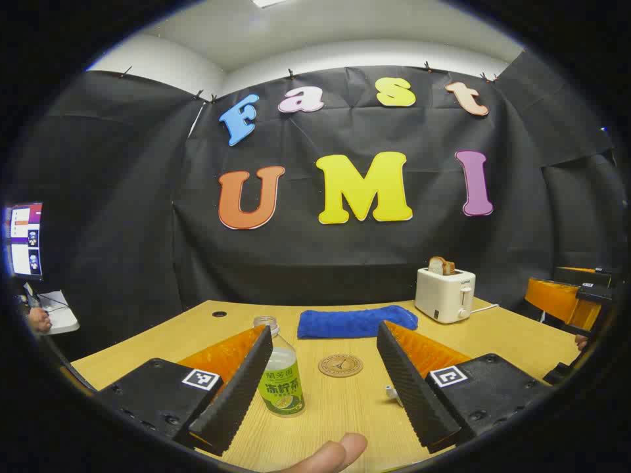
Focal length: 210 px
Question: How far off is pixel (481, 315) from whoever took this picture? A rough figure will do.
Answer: 43cm

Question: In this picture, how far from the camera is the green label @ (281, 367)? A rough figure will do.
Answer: 17cm

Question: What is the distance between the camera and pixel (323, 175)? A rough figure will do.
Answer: 72cm

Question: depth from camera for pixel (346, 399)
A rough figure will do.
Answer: 22cm

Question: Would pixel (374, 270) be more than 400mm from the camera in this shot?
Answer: yes

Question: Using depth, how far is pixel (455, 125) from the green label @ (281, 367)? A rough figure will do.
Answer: 103cm

